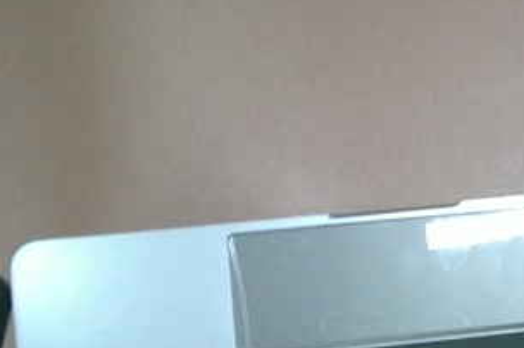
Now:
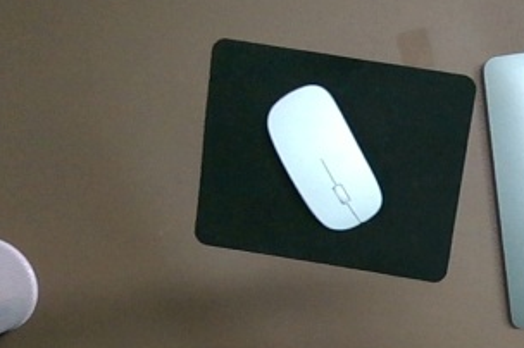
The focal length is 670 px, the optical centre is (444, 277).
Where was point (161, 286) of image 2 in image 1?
out of view
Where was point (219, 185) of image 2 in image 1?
out of view
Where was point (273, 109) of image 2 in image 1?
out of view
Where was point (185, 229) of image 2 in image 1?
out of view
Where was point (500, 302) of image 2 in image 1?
out of view
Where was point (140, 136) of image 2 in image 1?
out of view
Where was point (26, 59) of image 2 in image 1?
out of view
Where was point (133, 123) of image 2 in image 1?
out of view
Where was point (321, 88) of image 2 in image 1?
out of view
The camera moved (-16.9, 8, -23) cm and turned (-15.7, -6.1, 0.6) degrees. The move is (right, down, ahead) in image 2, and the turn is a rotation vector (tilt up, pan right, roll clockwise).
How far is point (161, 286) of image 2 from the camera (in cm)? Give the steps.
Same point in image 1: out of view, so can't triangulate
Estimated depth ~ 55.0 cm
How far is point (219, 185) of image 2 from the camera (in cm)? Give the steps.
Same point in image 1: out of view, so can't triangulate
Estimated depth ~ 53.0 cm
